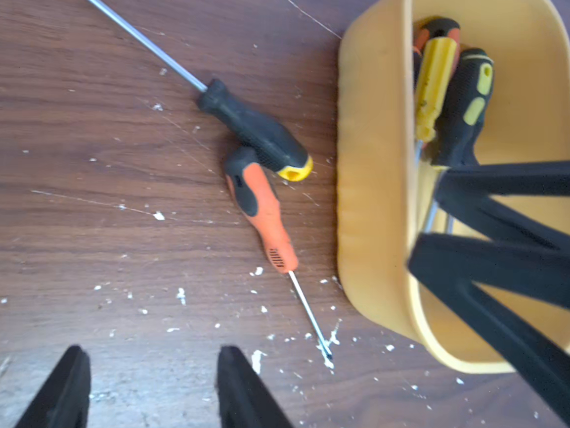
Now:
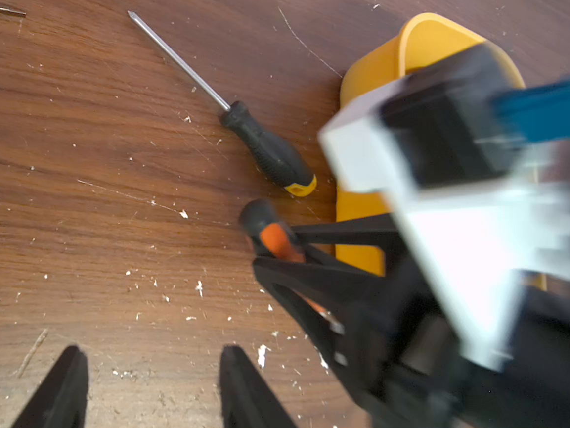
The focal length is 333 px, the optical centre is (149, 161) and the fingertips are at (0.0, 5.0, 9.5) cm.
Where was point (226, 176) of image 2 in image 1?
[206, 167]
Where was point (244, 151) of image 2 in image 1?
[226, 137]
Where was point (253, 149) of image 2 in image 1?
[237, 132]
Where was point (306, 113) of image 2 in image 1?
[298, 85]
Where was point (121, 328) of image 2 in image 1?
[94, 348]
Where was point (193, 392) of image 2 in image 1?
[179, 408]
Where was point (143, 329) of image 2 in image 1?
[119, 347]
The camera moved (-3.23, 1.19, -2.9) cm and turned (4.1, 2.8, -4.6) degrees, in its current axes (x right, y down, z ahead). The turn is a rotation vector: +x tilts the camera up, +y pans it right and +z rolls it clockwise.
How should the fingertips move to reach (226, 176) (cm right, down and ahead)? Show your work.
Same point in image 1: (206, 167)
Lens distortion: small
Without the rotation = (206, 167) rotated by (-4.1, -2.8, 4.6) degrees = (188, 195)
Disparity in x = 188 - 226 = -38 px
Pixels from centre = 188 - 149 = 39 px
Depth = (focal length × move right - pixels from centre × move ahead) / disparity = (333 × (-3.23) - 39 × (-2.9)) / (-38) = (-1075.59 - (-113.1)) / (-38) = -962.49 / (-38) = 25.3 cm
Right of the camera = (x - centre x) × depth / focal length = (226 - 149) × 25.3 / 333 = 5.9 cm
Down from the camera = (y - centre y) × depth / focal length = (176 - 161) × 25.3 / 333 = 1.1 cm
From the fingertips = (right, down, depth) - fingertips = (5.9, 1.1, 25.3) - (0.0, 5.0, 9.5) = (5.9, -3.9, 15.8) cm
If I closed now, would that point be between the fingertips? no
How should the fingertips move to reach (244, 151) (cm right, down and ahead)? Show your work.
Same point in image 1: (226, 137)
Lens distortion: small
Without the rotation = (226, 137) rotated by (-4.1, -2.8, 4.6) degrees = (210, 166)
Disparity in x = 210 - 244 = -34 px
Pixels from centre = 210 - 149 = 61 px
Depth = (focal length × move right - pixels from centre × move ahead) / disparity = (333 × (-3.23) - 61 × (-2.9)) / (-34) = (-1075.59 - (-176.9)) / (-34) = -898.69 / (-34) = 26.4 cm
Right of the camera = (x - centre x) × depth / focal length = (244 - 149) × 26.4 / 333 = 7.5 cm
Down from the camera = (y - centre y) × depth / focal length = (151 - 161) × 26.4 / 333 = -0.8 cm
From the fingertips = (right, down, depth) - fingertips = (7.5, -0.8, 26.4) - (0.0, 5.0, 9.5) = (7.5, -5.8, 16.9) cm
If I closed now, would that point be between the fingertips? no
